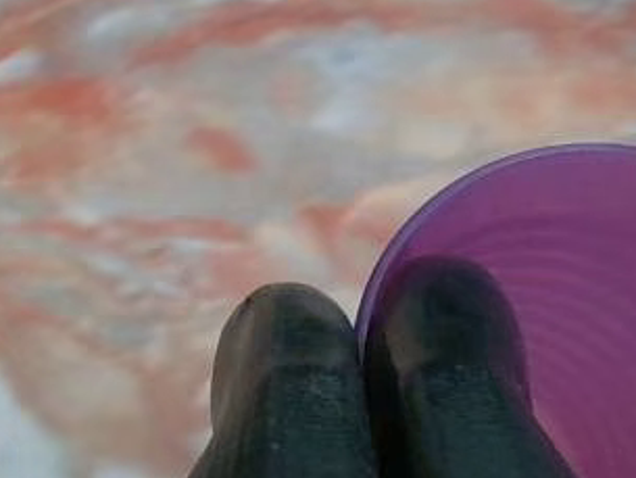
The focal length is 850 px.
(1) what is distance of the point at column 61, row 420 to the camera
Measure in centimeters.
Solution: The depth is 21.4 centimeters.
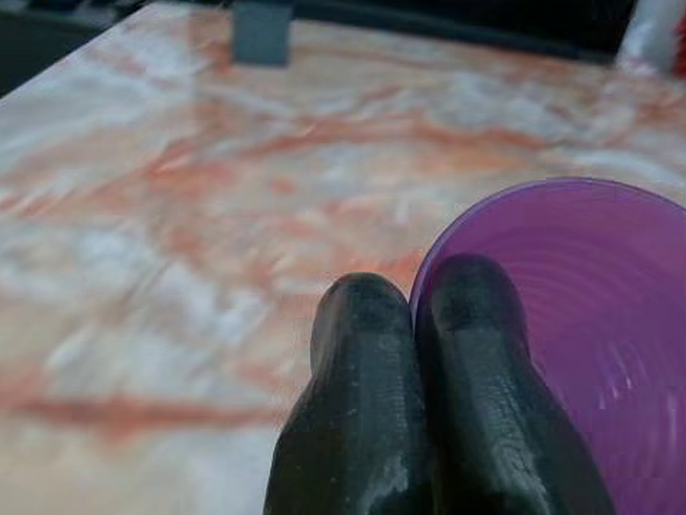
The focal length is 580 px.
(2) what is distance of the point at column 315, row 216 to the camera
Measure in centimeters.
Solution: The depth is 39.8 centimeters.
